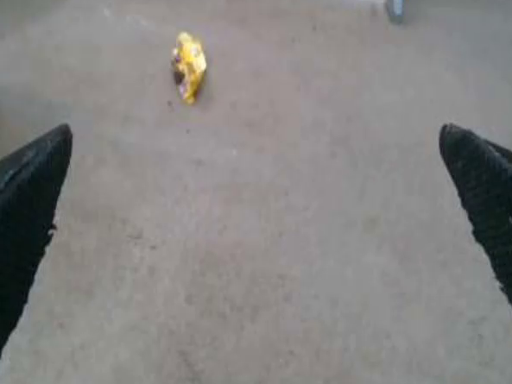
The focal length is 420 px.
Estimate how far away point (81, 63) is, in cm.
96.3
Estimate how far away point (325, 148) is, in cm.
77.1
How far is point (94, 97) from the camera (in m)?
0.857
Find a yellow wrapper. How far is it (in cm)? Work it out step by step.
Pixel: (187, 54)
Endpoints: (172, 68), (205, 68)
Size in pixels = 205 − 172 = 33 px
Real size ≈ 7.6 cm
Depth = focal length × real size / size in pixels = 420 × 7.6 / 33 = 96.7 cm
